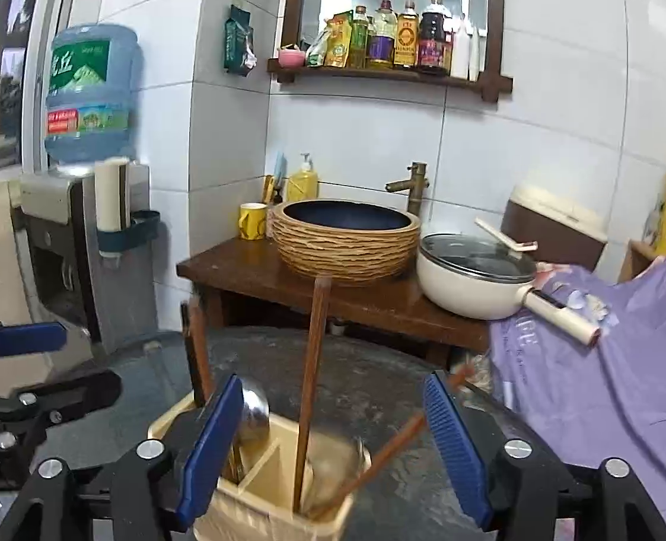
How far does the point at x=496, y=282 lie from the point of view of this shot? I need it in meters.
0.674 meters.
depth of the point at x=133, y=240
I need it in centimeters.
83.5 centimeters.
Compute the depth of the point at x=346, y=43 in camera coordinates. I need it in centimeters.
94.7 centimeters.
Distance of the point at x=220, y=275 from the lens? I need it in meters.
0.882 meters.
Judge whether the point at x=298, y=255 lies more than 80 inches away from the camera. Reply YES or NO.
NO.
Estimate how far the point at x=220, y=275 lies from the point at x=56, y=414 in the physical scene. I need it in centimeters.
79.9 centimeters.
